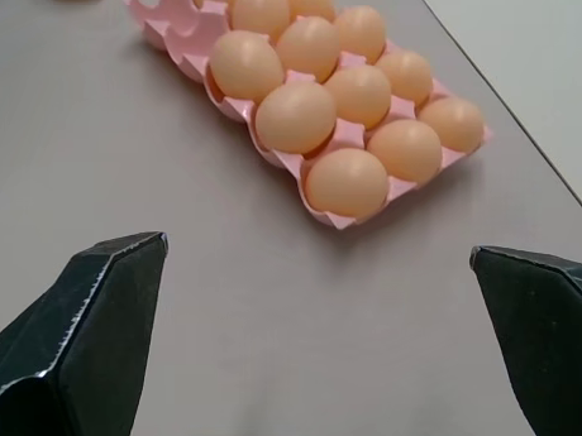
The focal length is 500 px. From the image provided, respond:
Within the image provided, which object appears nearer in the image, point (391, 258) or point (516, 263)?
point (516, 263)

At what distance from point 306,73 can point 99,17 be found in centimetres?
16.9

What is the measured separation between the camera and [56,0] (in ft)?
1.203

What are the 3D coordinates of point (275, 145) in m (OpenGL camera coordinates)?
(-0.008, 0.039, -0.272)

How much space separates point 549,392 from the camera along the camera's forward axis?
77 mm

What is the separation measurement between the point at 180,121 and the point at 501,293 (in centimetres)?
25.9

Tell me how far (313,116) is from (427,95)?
93 millimetres

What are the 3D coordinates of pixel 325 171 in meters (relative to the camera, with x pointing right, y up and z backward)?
(0.018, 0.025, -0.261)

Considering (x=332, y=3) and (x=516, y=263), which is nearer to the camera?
(x=516, y=263)

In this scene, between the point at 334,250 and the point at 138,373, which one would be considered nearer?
the point at 138,373

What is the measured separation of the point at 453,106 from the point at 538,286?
9.52 inches

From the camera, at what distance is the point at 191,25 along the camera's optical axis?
34.2 centimetres

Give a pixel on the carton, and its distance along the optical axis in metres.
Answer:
(175, 27), 0.348 metres

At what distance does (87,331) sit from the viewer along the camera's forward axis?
0.063m

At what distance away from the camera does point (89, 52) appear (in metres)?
0.338

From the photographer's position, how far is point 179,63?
31.9 cm

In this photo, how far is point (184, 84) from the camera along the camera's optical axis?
0.337 metres

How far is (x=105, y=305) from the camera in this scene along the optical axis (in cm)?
6.8
